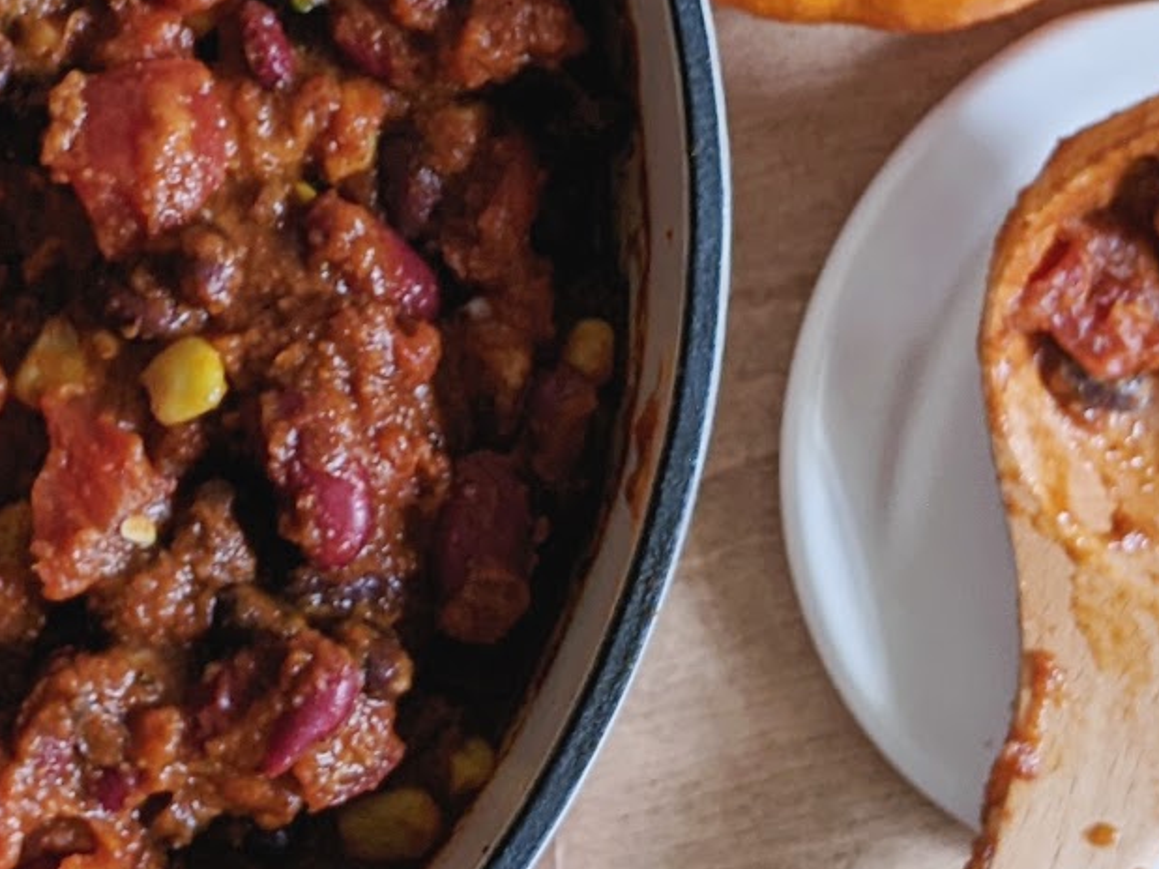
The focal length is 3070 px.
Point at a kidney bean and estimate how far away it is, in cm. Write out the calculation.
Pixel: (484, 549)
Opposite edges: (478, 643), (489, 452)
Apparent size = sqrt((489 - 478)^2 + (643 - 452)^2) = 191 px
Actual size: about 2.2 cm
Depth = focal length * actual size / apparent size = 3070 * 2.2 / 191 = 35.4 cm
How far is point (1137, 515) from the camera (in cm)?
39.4
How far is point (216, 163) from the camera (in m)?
0.359
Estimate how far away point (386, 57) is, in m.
0.363
